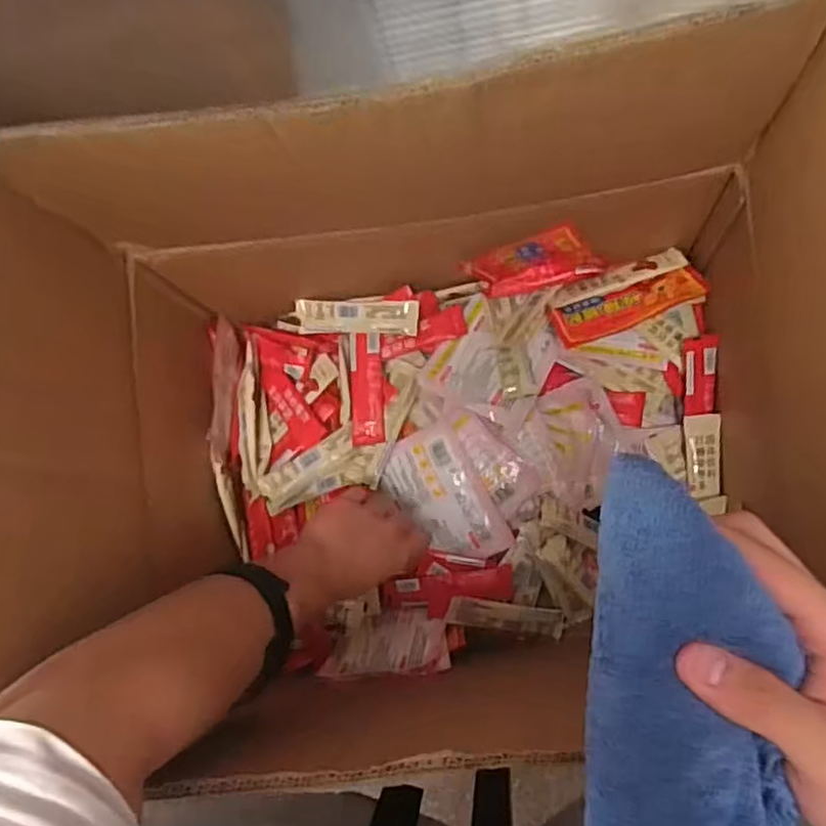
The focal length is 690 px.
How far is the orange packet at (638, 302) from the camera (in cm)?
66.3
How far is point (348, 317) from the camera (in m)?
0.713
